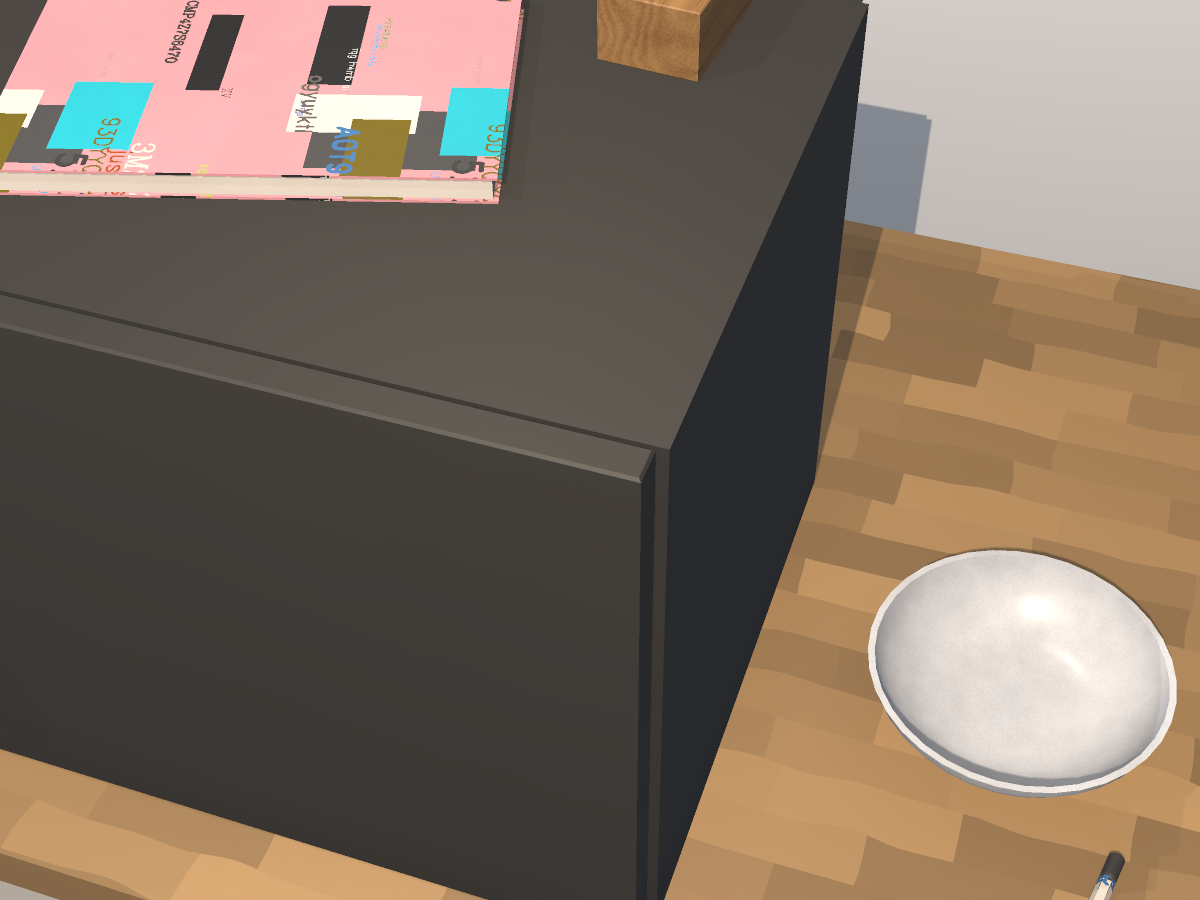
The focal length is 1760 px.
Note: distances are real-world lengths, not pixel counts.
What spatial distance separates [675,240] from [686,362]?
0.200ft

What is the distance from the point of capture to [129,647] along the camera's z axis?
2.228 ft

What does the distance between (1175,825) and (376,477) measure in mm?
400

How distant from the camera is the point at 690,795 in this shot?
728 mm

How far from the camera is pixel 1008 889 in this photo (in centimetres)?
72.7

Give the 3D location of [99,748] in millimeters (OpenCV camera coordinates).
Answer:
(-213, 127, 745)

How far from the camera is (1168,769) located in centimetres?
76.8

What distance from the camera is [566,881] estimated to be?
690 mm

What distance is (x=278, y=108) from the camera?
2.072 ft

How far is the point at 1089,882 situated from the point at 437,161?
1.313ft

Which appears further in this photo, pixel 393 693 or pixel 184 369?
pixel 393 693

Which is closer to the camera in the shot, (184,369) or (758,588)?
(184,369)

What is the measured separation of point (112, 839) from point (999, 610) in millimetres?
410

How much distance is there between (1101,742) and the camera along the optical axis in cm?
76.9

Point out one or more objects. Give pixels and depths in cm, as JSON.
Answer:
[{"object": "bowl", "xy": [1021, 673], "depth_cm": 80.1}]

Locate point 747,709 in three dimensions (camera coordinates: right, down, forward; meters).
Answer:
(0.067, 0.117, 0.793)

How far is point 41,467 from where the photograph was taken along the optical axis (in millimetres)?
614
